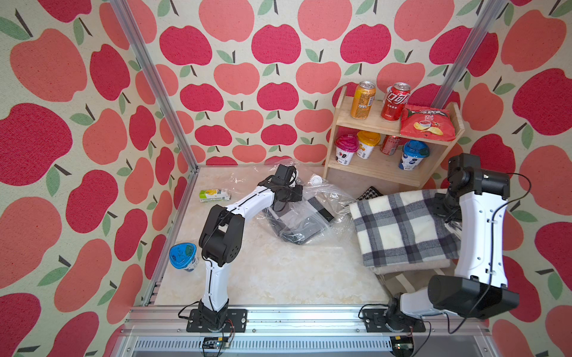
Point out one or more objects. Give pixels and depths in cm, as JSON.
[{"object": "yellow lid cup", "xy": [367, 140], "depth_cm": 89.5}, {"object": "pink lid cup", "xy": [346, 145], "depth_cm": 86.8}, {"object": "red chips bag", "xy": [441, 125], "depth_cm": 70.1}, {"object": "red can lower shelf", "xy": [389, 145], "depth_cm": 93.0}]
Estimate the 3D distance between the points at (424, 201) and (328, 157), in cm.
37.8
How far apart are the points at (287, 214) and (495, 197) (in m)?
0.71
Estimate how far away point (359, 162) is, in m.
0.96
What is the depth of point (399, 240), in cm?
78.6
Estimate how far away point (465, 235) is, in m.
0.45
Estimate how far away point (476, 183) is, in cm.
45.1
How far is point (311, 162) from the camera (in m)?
1.27
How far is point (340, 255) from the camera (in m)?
0.91
